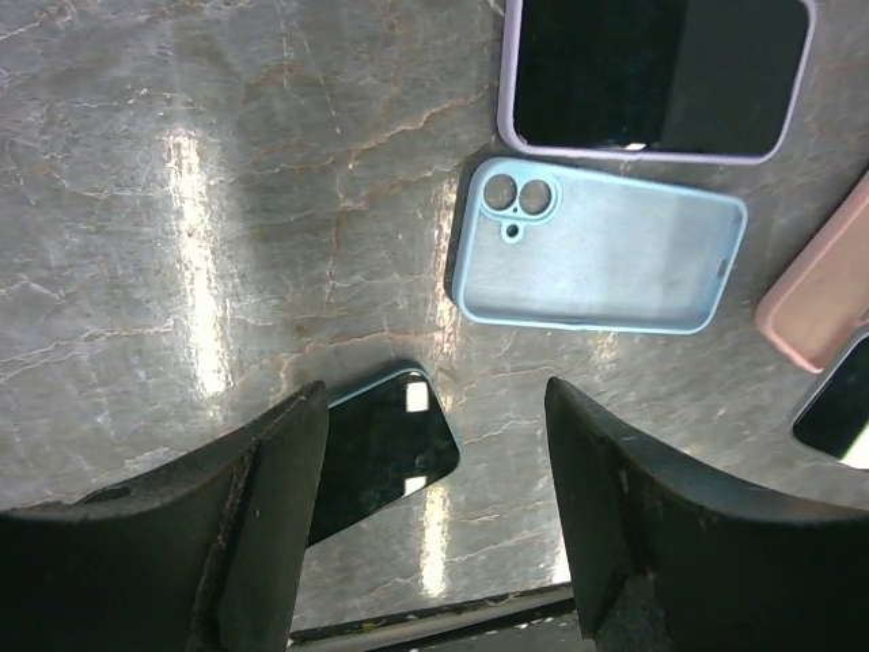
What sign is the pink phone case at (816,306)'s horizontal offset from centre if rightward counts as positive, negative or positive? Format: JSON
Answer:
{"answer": "positive"}
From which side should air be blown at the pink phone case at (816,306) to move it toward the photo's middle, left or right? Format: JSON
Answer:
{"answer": "right"}
